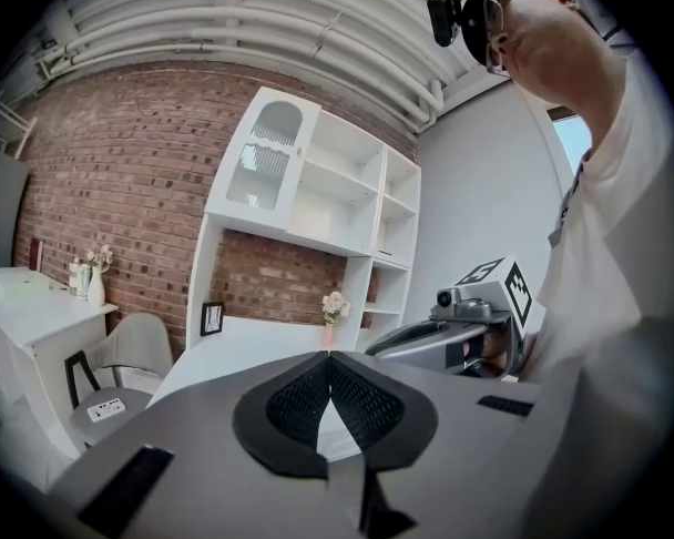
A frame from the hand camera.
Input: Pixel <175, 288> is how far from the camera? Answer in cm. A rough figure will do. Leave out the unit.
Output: 65
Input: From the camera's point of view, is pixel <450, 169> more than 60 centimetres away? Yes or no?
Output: yes
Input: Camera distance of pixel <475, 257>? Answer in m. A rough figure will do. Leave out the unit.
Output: 0.88
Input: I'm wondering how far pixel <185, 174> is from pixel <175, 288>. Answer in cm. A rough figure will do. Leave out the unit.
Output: 61
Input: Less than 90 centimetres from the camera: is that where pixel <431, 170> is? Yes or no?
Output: no
